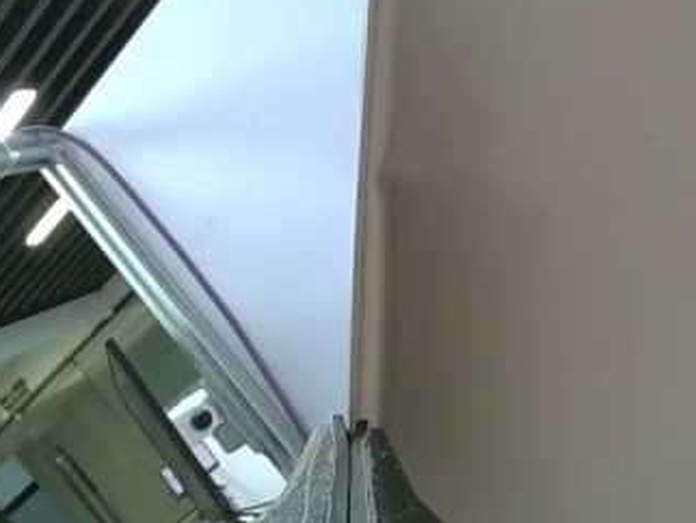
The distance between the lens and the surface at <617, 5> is 174 mm.
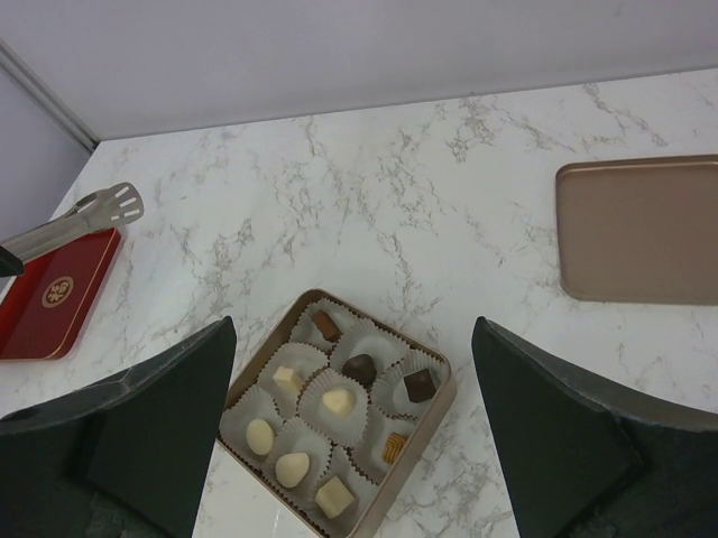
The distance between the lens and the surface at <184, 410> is 107 mm.
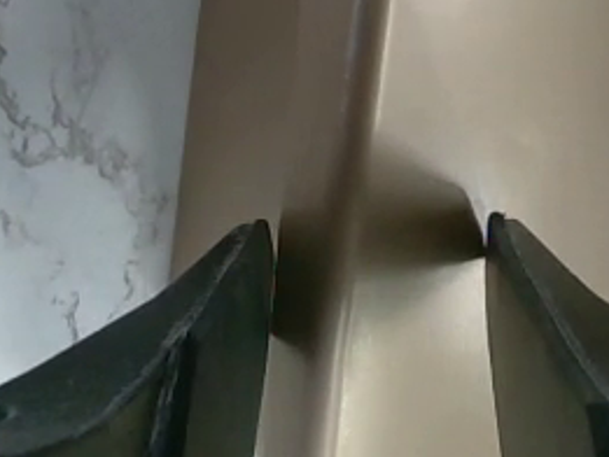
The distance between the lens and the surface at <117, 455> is 70 mm.
